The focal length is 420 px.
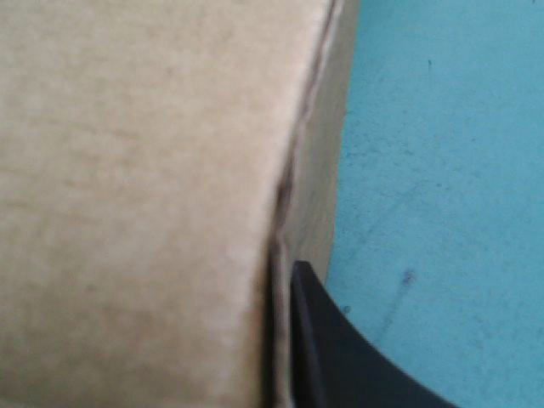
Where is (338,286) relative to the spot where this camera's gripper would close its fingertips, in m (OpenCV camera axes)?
(0.035, 0.023, 0.107)

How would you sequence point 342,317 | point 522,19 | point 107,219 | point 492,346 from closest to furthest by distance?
point 107,219 → point 342,317 → point 492,346 → point 522,19

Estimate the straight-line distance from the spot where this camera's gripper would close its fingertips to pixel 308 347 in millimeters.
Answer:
45

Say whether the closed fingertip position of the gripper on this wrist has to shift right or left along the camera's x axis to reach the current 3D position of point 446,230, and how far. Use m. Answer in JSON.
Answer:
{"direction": "right", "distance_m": 0.095}

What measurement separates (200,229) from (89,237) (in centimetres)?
1.6

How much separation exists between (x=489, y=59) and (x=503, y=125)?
0.046 m

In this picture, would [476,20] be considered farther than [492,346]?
Yes

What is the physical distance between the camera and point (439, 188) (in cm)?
24.0

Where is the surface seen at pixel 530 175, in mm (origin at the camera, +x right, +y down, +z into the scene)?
(144, -5, 235)

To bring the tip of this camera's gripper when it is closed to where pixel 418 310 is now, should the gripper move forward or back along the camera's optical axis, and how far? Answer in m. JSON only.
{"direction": "forward", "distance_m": 0.097}

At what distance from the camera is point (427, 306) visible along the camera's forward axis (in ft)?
0.720

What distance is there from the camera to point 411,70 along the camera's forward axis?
0.268 m

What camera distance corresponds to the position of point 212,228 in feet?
0.202

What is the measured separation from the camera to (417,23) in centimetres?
27.8

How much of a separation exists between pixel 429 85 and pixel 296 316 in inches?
8.49

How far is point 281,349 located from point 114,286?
2.6cm

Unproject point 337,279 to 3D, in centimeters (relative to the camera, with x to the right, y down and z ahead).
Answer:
(3.7, 5.2, 23.0)

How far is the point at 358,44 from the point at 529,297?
0.179m

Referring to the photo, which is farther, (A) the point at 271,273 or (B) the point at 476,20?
(B) the point at 476,20

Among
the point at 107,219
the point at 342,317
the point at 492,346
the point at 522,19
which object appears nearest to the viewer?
the point at 107,219

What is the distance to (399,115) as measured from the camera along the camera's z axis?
0.259m

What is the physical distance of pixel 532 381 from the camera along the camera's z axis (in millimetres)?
202

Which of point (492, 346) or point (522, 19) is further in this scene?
point (522, 19)

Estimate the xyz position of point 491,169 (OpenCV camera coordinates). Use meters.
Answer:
(0.125, -0.008, 0.239)

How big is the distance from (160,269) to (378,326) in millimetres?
186

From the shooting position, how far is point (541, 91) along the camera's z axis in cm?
25.1

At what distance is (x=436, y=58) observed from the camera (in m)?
0.269
